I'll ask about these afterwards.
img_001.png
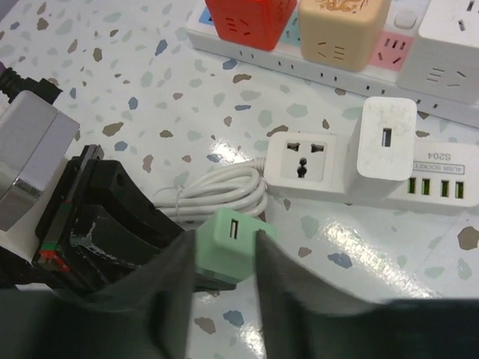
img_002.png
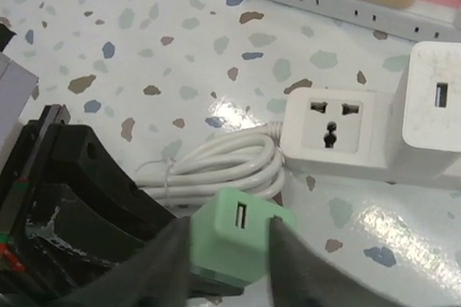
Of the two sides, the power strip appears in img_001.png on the right.
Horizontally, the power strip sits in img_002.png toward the right.
